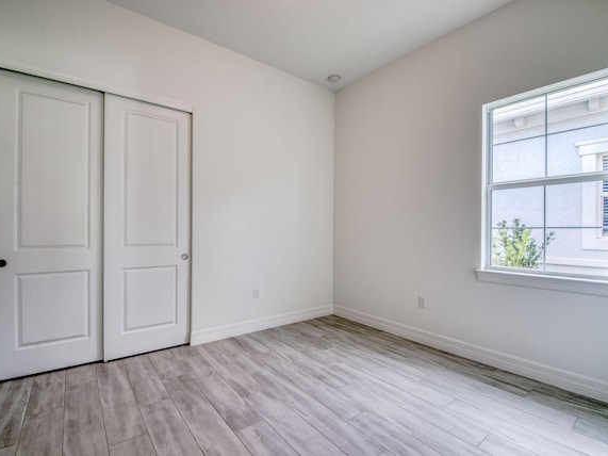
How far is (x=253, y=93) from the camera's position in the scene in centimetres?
347

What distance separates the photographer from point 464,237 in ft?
9.59

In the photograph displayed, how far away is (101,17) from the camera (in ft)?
8.25

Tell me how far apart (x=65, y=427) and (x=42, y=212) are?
1.57 meters

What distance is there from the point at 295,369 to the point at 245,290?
3.77ft

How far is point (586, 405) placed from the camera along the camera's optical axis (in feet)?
6.96

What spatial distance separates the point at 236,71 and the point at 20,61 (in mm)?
1846

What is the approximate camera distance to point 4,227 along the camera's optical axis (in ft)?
7.11

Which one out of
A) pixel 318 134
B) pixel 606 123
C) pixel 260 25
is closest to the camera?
pixel 606 123

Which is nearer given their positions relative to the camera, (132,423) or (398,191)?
(132,423)

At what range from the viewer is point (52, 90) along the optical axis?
236cm

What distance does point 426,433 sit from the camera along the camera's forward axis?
179 centimetres

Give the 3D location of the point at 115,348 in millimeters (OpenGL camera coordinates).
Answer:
(-1672, -1071, -2619)

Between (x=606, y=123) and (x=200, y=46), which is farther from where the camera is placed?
(x=200, y=46)

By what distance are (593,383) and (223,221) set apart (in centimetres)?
332

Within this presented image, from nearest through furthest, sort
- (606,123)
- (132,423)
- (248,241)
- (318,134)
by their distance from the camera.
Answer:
(132,423) < (606,123) < (248,241) < (318,134)

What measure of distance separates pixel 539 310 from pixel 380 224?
1.68 metres

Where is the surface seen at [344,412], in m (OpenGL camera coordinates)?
(0.26, -1.20, -1.96)

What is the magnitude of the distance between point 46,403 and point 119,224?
1.39m

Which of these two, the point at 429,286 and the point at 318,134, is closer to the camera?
the point at 429,286

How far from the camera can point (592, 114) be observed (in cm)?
235

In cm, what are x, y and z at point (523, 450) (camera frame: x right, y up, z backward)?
(118, -120, -168)

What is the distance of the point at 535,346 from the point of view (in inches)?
97.5
